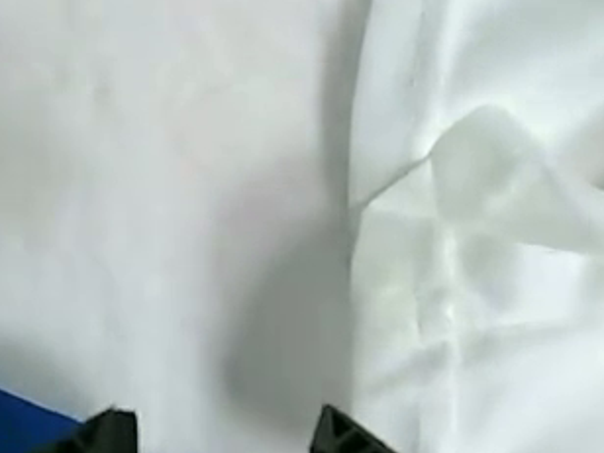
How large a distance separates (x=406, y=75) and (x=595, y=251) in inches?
2.01

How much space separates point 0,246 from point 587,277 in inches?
4.55

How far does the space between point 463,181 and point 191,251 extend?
5.4 centimetres

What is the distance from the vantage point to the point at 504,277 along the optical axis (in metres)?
0.184

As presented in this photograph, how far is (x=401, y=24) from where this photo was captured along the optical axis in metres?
0.170

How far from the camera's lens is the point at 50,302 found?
0.574 feet

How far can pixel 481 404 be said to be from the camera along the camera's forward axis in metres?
0.190

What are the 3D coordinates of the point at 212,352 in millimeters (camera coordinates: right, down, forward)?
(-18, 26, 182)

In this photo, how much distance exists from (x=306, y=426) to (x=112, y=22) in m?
0.090

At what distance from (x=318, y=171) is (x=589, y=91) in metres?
0.051

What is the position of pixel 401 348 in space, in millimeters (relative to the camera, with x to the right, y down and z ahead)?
(20, 25, 185)

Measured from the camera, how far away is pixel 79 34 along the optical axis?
0.165 meters

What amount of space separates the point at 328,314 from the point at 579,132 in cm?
5.7

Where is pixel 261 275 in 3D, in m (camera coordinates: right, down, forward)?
(-0.008, 0.010, 0.179)

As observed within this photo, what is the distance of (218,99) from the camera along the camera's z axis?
0.171 m

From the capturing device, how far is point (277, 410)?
0.611 ft

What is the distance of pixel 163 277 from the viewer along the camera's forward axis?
0.581ft

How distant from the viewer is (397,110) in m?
0.173
